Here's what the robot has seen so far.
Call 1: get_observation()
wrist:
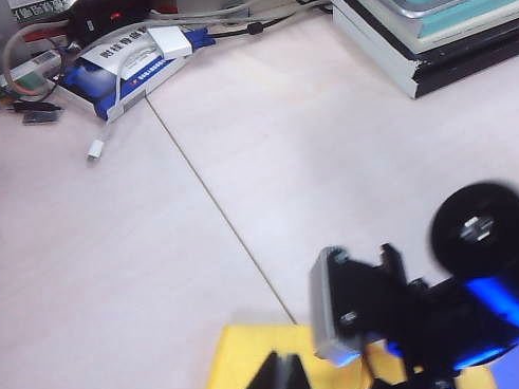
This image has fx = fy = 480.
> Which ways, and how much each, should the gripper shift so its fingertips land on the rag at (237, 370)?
Left: 7.3 centimeters, down: 27.3 centimeters and forward: 21.3 centimeters.
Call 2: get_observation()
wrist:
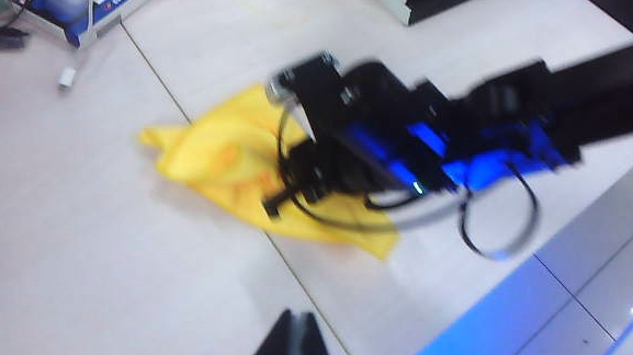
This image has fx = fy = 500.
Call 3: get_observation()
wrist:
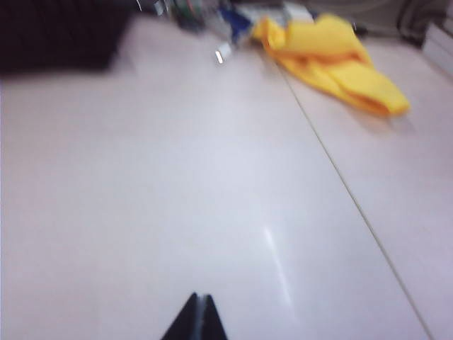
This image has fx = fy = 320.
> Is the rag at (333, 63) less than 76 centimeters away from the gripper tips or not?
Yes.
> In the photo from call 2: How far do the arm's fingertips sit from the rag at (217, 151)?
40.3 centimeters.
